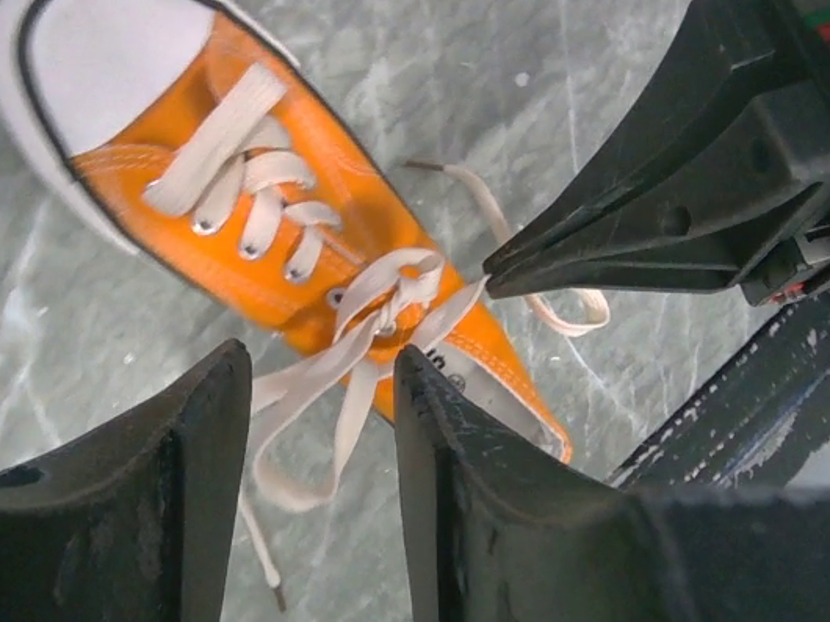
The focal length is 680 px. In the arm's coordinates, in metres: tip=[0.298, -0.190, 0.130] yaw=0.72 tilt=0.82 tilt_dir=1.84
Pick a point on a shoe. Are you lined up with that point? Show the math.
Shoe: at (173, 124)
Going straight down, the gripper lands at: (223, 286)
Error right in the image ≈ -0.016 m
Error up in the image ≈ 0.053 m
Image right, in the arm's axes = (cos(yaw), sin(yaw)) = (cos(0.72), sin(0.72)) = (0.752, 0.659)
Image up, in the arm's axes = (-sin(yaw), cos(yaw)) = (-0.659, 0.752)
Move = error right × image right + error up × image up = -0.016 × (0.752, 0.659) + 0.053 × (-0.659, 0.752) = (-0.047, 0.029) m
New position = tip + move = (0.298, -0.190) + (-0.047, 0.029) = (0.251, -0.161) m
Distance to move = √((-0.047)² + 0.029²) = 0.055 m
Lined up (within 0.02 m)? 0.055 ≥ 0.02, so no
